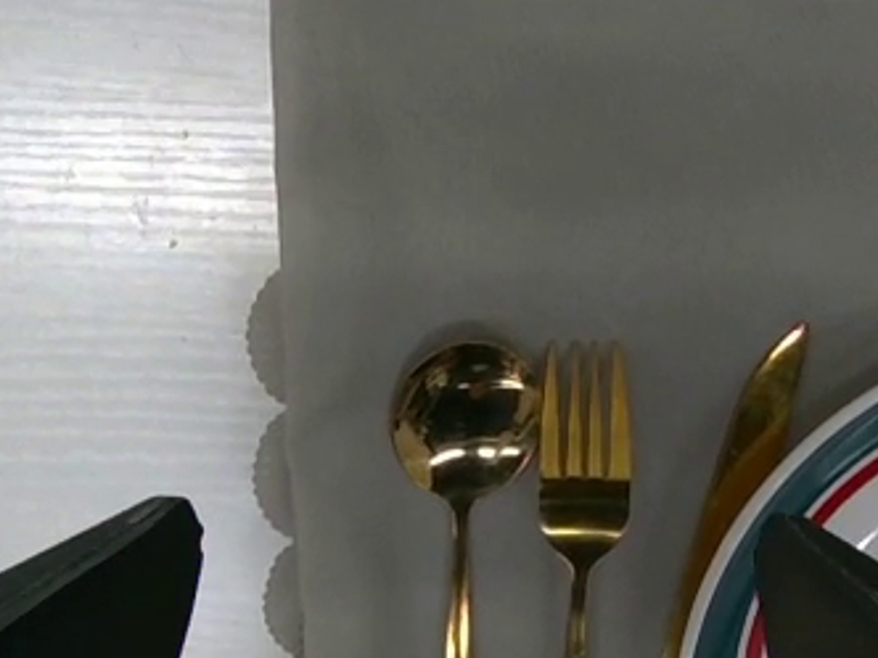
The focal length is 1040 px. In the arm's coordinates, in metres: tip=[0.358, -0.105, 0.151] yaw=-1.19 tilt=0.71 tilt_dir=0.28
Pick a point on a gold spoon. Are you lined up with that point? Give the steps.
Gold spoon: pixel (464, 418)
Where the gripper would land if lowered straight down: (453, 400)
Error right in the picture ≈ 0.004 m
Error up in the picture ≈ -0.005 m
Picture right, in the arm's axes = (cos(yaw), sin(yaw)) = (cos(-1.19), sin(-1.19)) = (0.372, -0.928)
Picture up, in the arm's axes = (-sin(yaw), cos(yaw)) = (0.928, 0.372)
Move = error right · picture right + error up · picture up = 0.004 · (0.372, -0.928) + (-0.005) · (0.928, 0.372) = (-0.003, -0.006) m
New position = tip + move = (0.358, -0.105) + (-0.003, -0.006) = (0.355, -0.111) m
Distance to move = √((-0.003)² + (-0.006)²) = 0.007 m
Lined up (within 0.02 m)? 0.007 < 0.02, so yes
